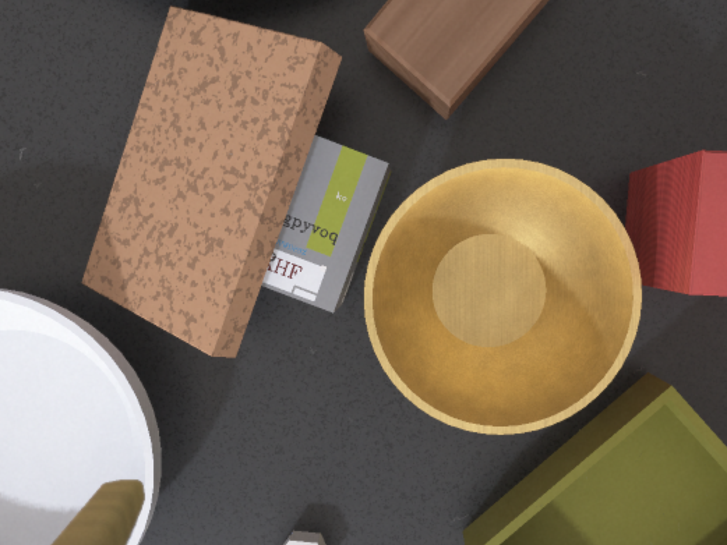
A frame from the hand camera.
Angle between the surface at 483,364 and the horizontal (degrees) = 48
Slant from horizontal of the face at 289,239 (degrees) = 0
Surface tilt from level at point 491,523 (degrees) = 90
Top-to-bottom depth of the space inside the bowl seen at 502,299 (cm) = 4.1
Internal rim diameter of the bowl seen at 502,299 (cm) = 8.3
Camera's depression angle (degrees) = 85
